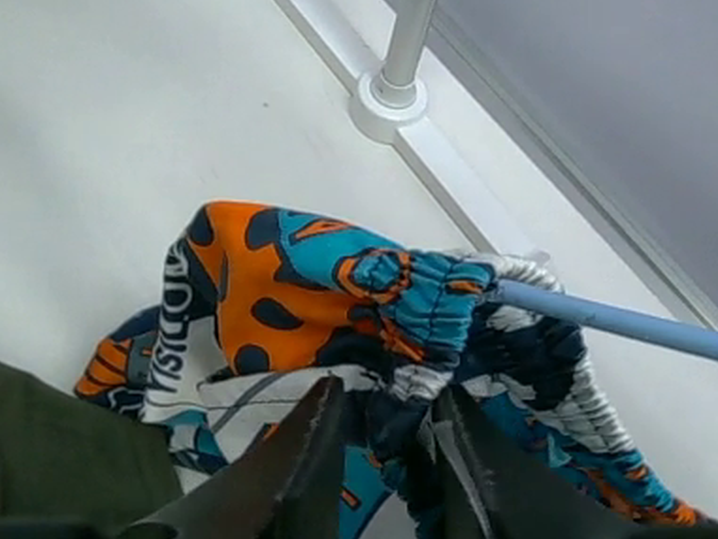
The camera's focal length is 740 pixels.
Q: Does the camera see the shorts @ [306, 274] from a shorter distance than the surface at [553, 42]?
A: Yes
